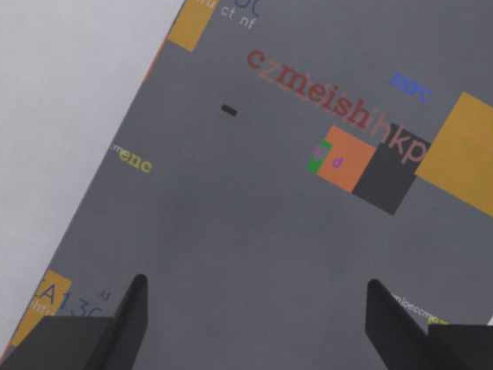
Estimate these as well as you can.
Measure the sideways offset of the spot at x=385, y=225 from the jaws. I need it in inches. right by 1.8 in
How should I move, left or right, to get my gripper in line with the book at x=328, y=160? right
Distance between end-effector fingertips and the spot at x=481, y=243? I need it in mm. 84 mm
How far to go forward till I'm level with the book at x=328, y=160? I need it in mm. 26 mm
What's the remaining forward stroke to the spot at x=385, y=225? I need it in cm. 2.5 cm
